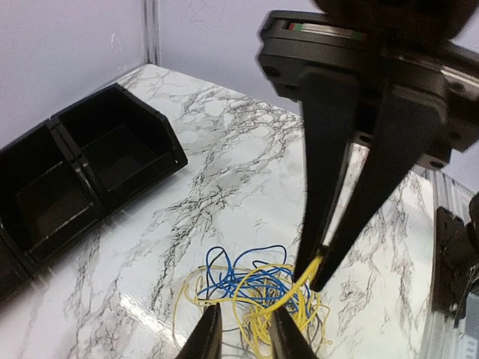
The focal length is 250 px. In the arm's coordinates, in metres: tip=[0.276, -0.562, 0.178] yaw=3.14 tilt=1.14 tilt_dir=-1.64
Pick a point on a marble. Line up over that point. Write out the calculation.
Marble: pixel (102, 302)
Spot straight below the gripper: (225, 343)
Offset right in the image: about -0.135 m
Offset up in the image: about 0.029 m
Image right, in the arm's axes = (cos(yaw), sin(yaw)) = (cos(3.14), sin(3.14)) = (-1.000, 0.002)
Image up, in the arm's axes = (-sin(yaw), cos(yaw)) = (-0.002, -1.000)
Move = offset right * image right + offset up * image up = -0.135 * (-1.000, 0.002) + 0.029 * (-0.002, -1.000) = (0.135, -0.029) m
Goal = tip + move = (0.276, -0.562) + (0.135, -0.029) = (0.411, -0.591) m
Length of the move = sqrt(0.135^2 + (-0.029)^2) = 0.138 m
Already lined up (within 0.02 m)? 0.138 >= 0.02, so no
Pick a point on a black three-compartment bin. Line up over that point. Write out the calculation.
Black three-compartment bin: pixel (107, 147)
Spot straight below the gripper: (225, 343)
Offset right in the image: about -0.198 m
Offset up in the image: about 0.260 m
Image right, in the arm's axes = (cos(yaw), sin(yaw)) = (cos(3.14), sin(3.14)) = (-1.000, 0.002)
Image up, in the arm's axes = (-sin(yaw), cos(yaw)) = (-0.002, -1.000)
Move = offset right * image right + offset up * image up = -0.198 * (-1.000, 0.002) + 0.260 * (-0.002, -1.000) = (0.197, -0.260) m
Goal = tip + move = (0.276, -0.562) + (0.197, -0.260) = (0.473, -0.822) m
Length of the move = sqrt(0.197^2 + (-0.260)^2) = 0.326 m
Already lined up (within 0.02 m)? 0.326 >= 0.02, so no
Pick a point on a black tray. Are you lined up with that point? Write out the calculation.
Black tray: pixel (125, 146)
Spot straight below the gripper: (225, 343)
Offset right in the image: about -0.167 m
Offset up in the image: about 0.264 m
Image right, in the arm's axes = (cos(yaw), sin(yaw)) = (cos(3.14), sin(3.14)) = (-1.000, 0.002)
Image up, in the arm's axes = (-sin(yaw), cos(yaw)) = (-0.002, -1.000)
Move = offset right * image right + offset up * image up = -0.167 * (-1.000, 0.002) + 0.264 * (-0.002, -1.000) = (0.166, -0.264) m
Goal = tip + move = (0.276, -0.562) + (0.166, -0.264) = (0.442, -0.826) m
Length of the move = sqrt(0.166^2 + (-0.264)^2) = 0.312 m
Lined up (within 0.02 m)? 0.312 >= 0.02, so no
